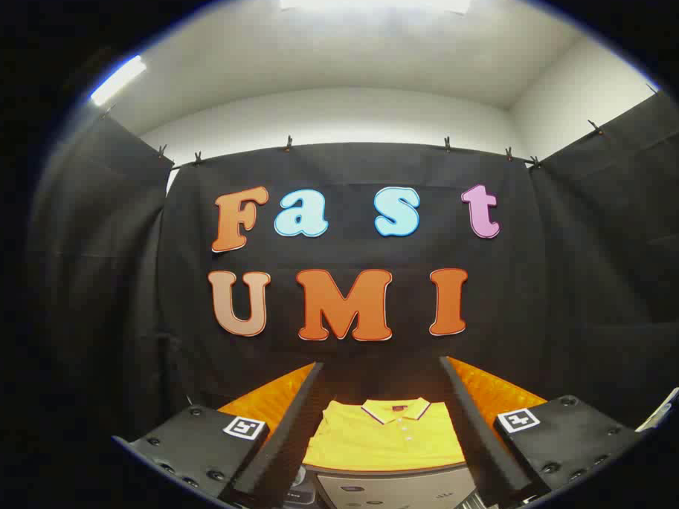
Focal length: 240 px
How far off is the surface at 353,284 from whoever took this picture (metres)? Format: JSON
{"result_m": 0.940}
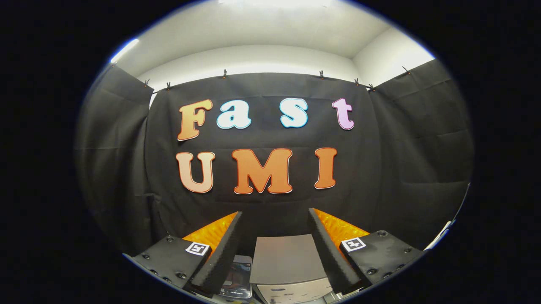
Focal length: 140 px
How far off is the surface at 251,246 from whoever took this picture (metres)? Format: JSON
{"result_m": 0.781}
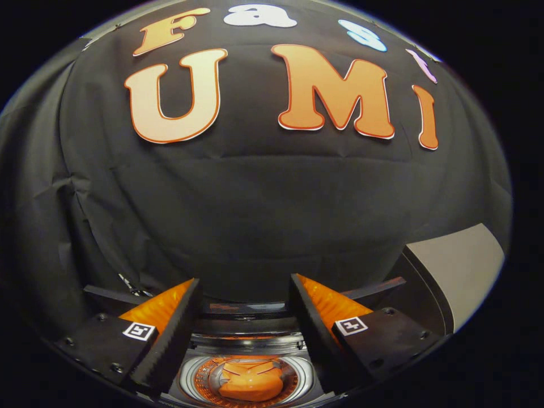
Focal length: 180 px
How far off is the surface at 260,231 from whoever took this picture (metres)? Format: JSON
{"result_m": 0.551}
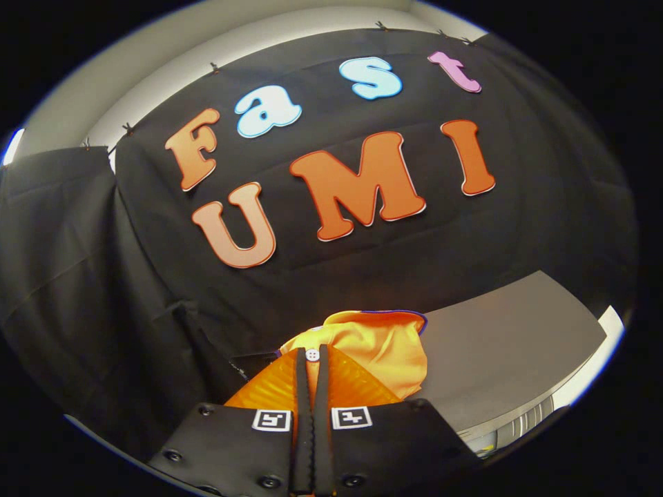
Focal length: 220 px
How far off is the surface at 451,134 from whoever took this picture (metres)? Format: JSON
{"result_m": 0.586}
